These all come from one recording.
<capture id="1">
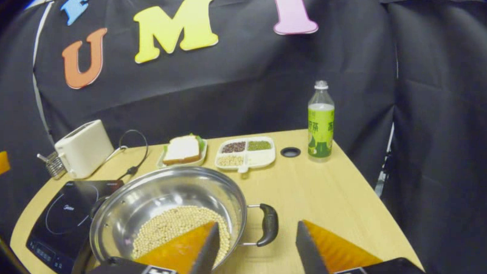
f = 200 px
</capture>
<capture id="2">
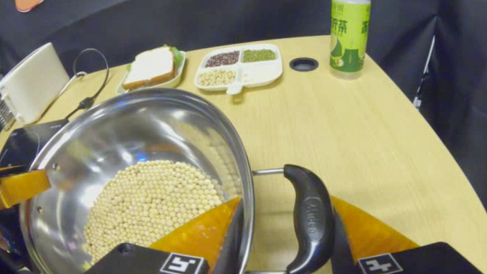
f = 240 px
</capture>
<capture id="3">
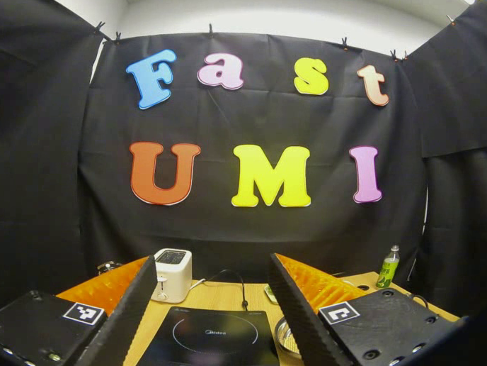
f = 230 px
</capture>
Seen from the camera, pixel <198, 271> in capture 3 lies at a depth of 92.8 centimetres.
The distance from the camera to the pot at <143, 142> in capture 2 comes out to 26.1 centimetres.
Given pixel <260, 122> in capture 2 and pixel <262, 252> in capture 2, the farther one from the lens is pixel <260, 122> in capture 2.
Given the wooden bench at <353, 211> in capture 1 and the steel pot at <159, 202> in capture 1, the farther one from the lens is the steel pot.
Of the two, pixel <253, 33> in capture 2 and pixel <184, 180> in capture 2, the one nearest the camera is pixel <184, 180> in capture 2.
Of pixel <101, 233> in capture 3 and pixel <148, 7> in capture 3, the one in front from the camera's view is pixel <101, 233> in capture 3.
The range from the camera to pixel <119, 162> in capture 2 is 26.2 centimetres.
